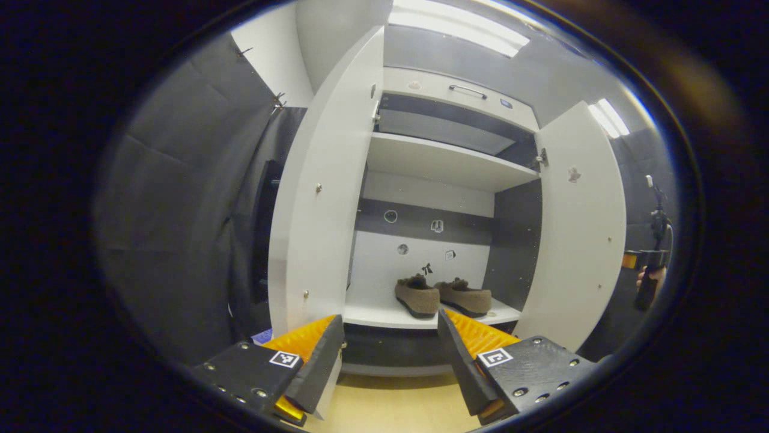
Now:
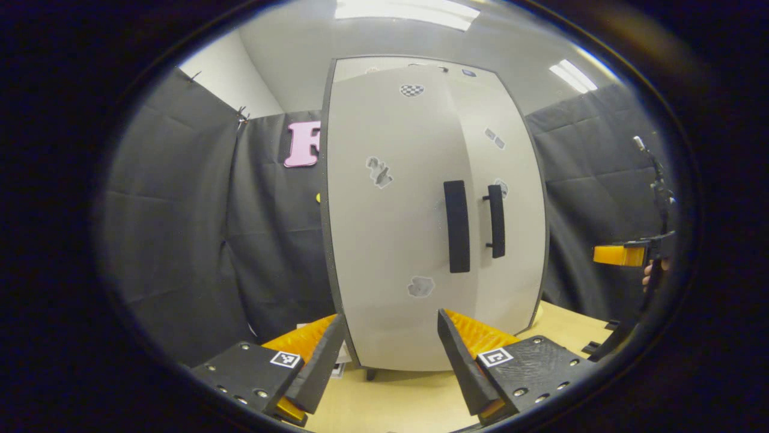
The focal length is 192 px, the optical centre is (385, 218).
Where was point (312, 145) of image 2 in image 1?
hidden
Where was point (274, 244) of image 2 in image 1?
hidden
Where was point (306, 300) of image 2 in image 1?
hidden
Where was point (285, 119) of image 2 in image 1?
hidden
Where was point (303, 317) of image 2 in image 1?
hidden
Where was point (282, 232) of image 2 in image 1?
hidden
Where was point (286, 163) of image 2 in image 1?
hidden
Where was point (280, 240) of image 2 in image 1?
hidden
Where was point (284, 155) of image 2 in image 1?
hidden
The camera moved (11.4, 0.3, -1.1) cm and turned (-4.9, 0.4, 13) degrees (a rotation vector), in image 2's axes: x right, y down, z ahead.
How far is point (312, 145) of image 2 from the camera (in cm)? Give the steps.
In image 1: hidden, so can't triangulate
Depth by eye ≈ 100.6 cm
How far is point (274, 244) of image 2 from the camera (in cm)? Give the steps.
In image 1: hidden, so can't triangulate
Depth by eye ≈ 85.1 cm
